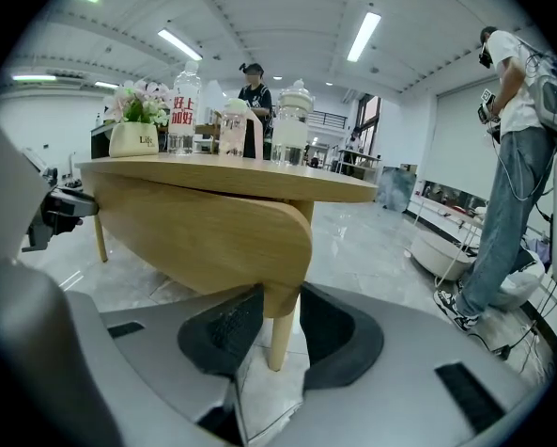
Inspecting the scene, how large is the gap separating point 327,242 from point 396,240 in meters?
0.78

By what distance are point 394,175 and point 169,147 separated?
3016mm

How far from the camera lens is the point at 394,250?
90.5cm

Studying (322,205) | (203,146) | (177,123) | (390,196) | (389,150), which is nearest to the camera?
(177,123)

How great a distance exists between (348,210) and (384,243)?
0.81 m

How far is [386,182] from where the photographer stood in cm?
225.7

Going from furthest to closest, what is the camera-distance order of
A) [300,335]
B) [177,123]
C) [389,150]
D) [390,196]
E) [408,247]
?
[389,150] → [390,196] → [408,247] → [300,335] → [177,123]

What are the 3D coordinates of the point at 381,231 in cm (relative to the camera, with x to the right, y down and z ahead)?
(101.9, 9.6, 121.0)

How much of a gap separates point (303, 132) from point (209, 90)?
205.72 inches

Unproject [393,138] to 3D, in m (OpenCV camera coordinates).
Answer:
(2.886, -2.095, 2.587)

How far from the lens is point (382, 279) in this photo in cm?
62.8

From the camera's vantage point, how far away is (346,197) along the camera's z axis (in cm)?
9.7

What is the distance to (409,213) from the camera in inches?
82.87

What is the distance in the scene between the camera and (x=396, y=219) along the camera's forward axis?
1.70 meters

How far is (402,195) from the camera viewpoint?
6.826 ft

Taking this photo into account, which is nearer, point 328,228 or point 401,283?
point 401,283

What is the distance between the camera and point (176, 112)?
21.0cm

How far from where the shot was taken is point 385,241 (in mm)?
1039

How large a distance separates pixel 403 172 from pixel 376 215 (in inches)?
48.86

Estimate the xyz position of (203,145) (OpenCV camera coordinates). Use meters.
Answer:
(-2.126, -2.155, 3.376)

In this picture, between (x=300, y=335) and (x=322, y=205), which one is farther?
(x=322, y=205)

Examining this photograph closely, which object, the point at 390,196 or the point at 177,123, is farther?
the point at 390,196

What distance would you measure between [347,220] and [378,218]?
1.989 ft
